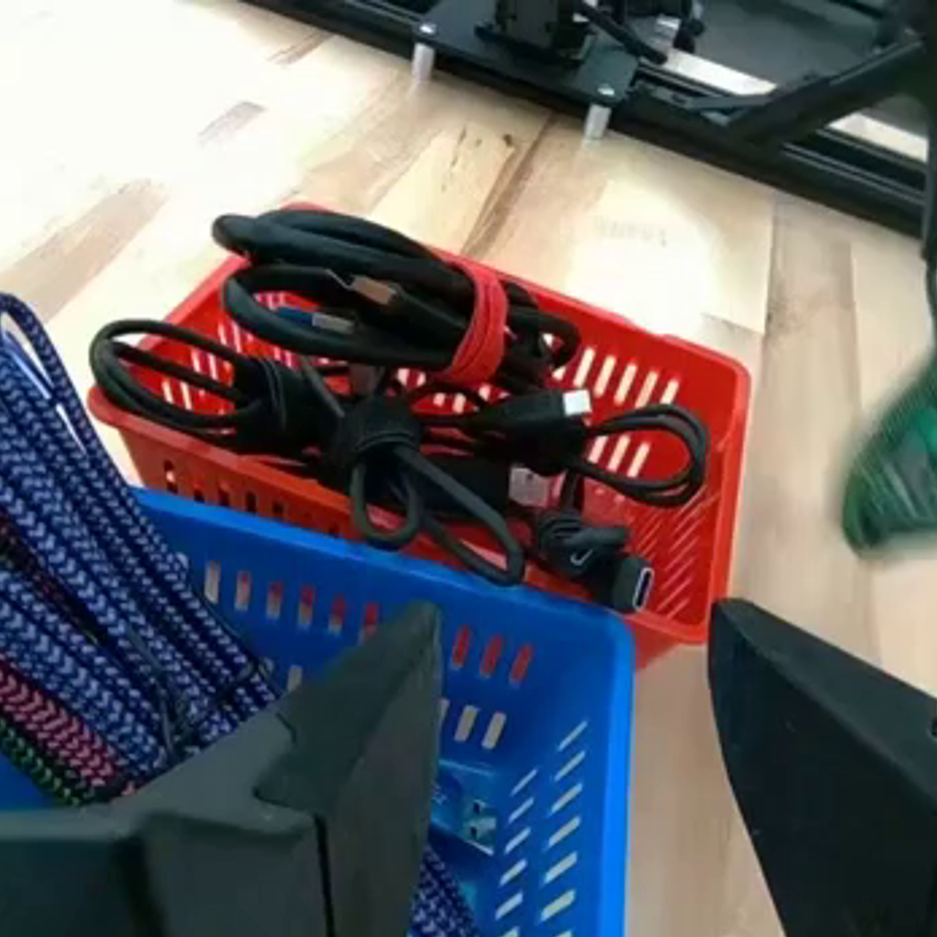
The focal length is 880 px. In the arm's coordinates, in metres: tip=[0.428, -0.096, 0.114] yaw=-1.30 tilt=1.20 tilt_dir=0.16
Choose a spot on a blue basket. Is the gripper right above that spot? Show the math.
Blue basket: pixel (308, 588)
Spot straight below the gripper: (436, 918)
Gap right in the image ≈ -0.035 m
Gap up in the image ≈ 0.056 m
Image right, in the arm's axes = (cos(yaw), sin(yaw)) = (cos(-1.30), sin(-1.30)) = (0.267, -0.964)
Image up, in the arm's axes = (-sin(yaw), cos(yaw)) = (0.964, 0.267)
Move = gap right × image right + gap up × image up = -0.035 × (0.267, -0.964) + 0.056 × (0.964, 0.267) = (0.045, 0.049) m
Target = tip + move = (0.428, -0.096) + (0.045, 0.049) = (0.473, -0.047) m
Length of the move = √(0.045² + 0.049²) = 0.067 m
Lined up (within 0.02 m)? 0.067 ≥ 0.02, so no
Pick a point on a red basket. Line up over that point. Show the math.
Red basket: pixel (642, 367)
Spot straight below the gripper: (436, 918)
Gap right in the image ≈ 0.050 m
Gap up in the image ≈ 0.161 m
Image right, in the arm's axes = (cos(yaw), sin(yaw)) = (cos(-1.30), sin(-1.30)) = (0.267, -0.964)
Image up, in the arm's axes = (-sin(yaw), cos(yaw)) = (0.964, 0.267)
Move = gap right × image right + gap up × image up = 0.050 × (0.267, -0.964) + 0.161 × (0.964, 0.267) = (0.169, -0.005) m
Target = tip + move = (0.428, -0.096) + (0.169, -0.005) = (0.597, -0.101) m
Length of the move = √(0.169² + (-0.005)²) = 0.169 m
Lined up before moving (within 0.02 m)? 0.169 ≥ 0.02, so no
